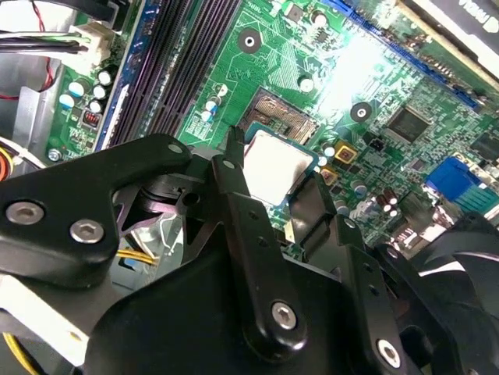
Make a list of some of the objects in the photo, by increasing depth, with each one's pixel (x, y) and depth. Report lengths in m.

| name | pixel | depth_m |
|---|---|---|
| white power connector | [100, 38] | 0.141 |
| green computer motherboard | [400, 124] | 0.180 |
| green computer motherboard | [75, 130] | 0.186 |

